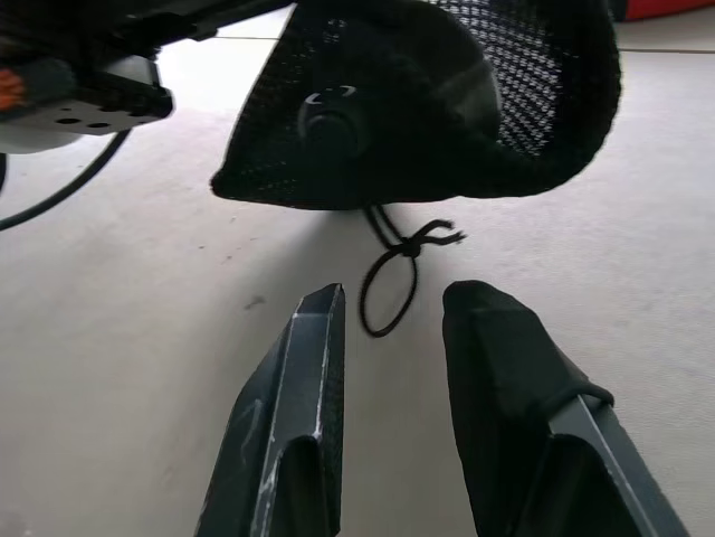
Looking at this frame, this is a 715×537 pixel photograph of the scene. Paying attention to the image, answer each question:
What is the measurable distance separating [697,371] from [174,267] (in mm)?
185

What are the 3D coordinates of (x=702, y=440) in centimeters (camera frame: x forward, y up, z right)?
(10.5, -4.1, 8.5)

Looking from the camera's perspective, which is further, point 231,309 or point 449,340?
point 231,309

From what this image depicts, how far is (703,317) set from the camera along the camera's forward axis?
126 millimetres

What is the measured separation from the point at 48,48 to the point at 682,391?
0.18 m

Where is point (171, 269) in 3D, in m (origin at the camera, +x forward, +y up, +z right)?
(0.190, 0.000, -0.077)

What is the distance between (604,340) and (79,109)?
0.16m

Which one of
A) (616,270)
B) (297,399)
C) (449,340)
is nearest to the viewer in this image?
(297,399)

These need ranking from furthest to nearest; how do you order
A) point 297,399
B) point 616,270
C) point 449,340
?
point 616,270, point 449,340, point 297,399

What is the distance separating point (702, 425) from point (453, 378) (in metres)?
0.07

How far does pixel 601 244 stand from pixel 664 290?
2.4 cm

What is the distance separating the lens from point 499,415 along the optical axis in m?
0.06

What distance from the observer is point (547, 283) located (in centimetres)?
14.3

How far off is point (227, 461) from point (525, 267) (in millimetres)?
119

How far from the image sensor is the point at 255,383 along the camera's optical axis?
6.7 centimetres

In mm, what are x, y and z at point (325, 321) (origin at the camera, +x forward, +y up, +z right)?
(77, -9, -4)

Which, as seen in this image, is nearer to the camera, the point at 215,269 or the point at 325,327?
the point at 325,327

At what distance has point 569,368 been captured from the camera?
0.221 ft

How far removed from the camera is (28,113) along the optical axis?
0.391ft

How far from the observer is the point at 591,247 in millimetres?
149

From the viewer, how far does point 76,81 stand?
11.5cm

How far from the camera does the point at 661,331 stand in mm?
125

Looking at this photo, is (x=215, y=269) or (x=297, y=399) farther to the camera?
(x=215, y=269)
